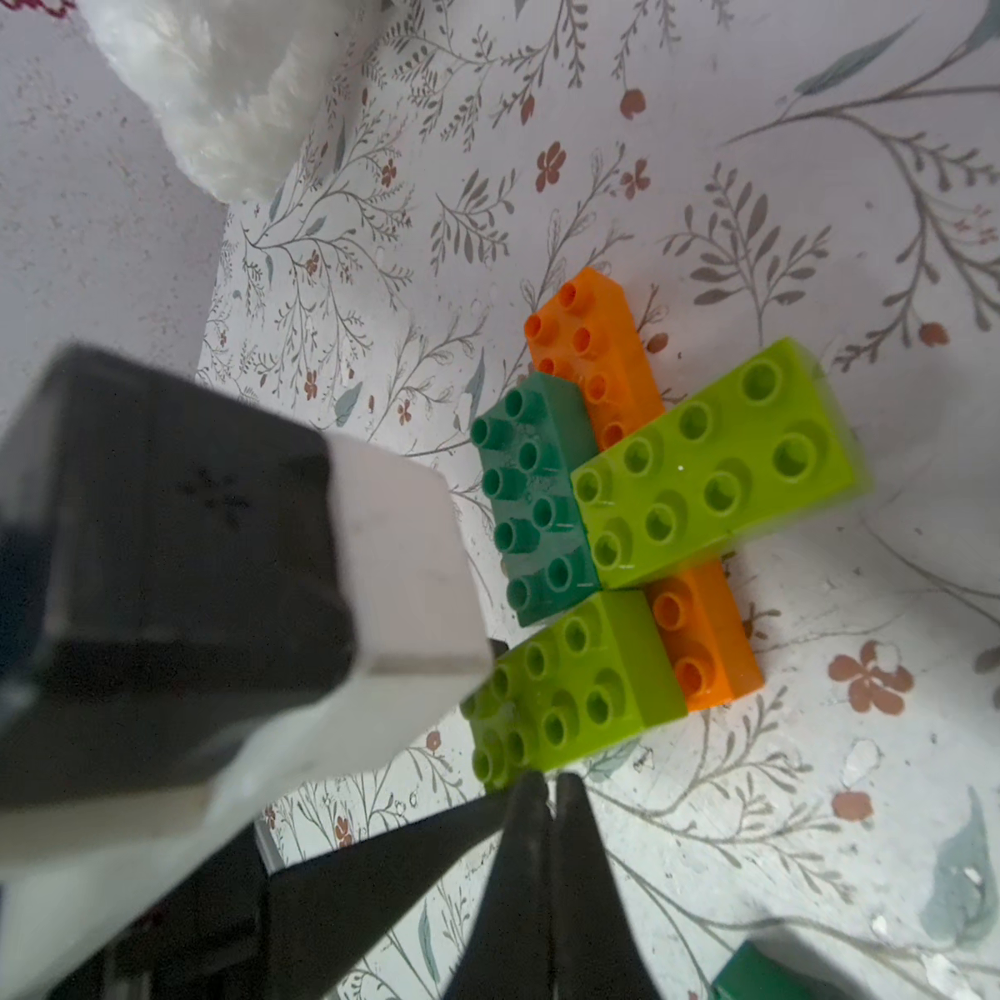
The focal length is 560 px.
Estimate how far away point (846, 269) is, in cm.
14.5
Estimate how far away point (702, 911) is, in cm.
16.0
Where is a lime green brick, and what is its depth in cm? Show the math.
Location: (750, 456)
Edges: (582, 519), (838, 409)
Span in pixels = √((838 - 582)² + (519 - 409)²) = 279 px
Real span ≈ 6.3 cm
Distance from the camera = focal length × real span / span in pixels = 560 × 6.3 / 279 = 12.6 cm
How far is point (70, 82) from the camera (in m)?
0.446
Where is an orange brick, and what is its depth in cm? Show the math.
Location: (694, 602)
Edges: (667, 651), (742, 622)
Span in pixels = √((742 - 667)² + (651 - 622)²) = 80 px
Real span ≈ 2.2 cm
Distance from the camera = focal length × real span / span in pixels = 560 × 2.2 / 80 = 15.4 cm
